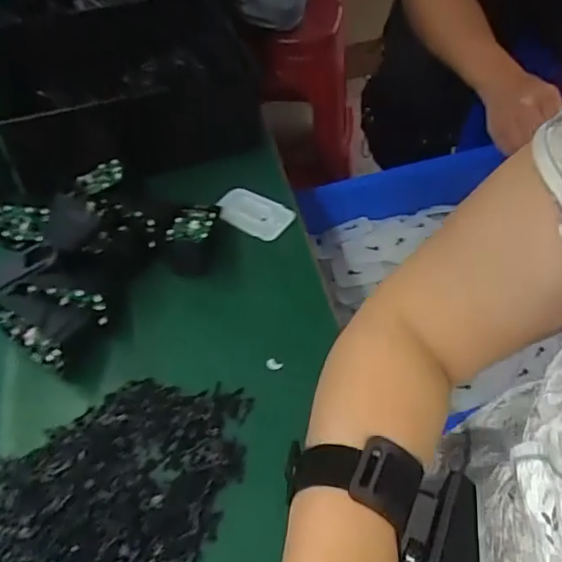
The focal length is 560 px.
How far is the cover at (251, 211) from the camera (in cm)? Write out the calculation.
Endpoints: (219, 200), (287, 228)
Actual size ~ 6.8 cm
Size in pixels = sqrt((287 - 219)**2 + (228 - 200)**2) = 74 px
Depth = focal length * actual size / size in pixels = 560 * 6.8 / 74 = 51.5 cm
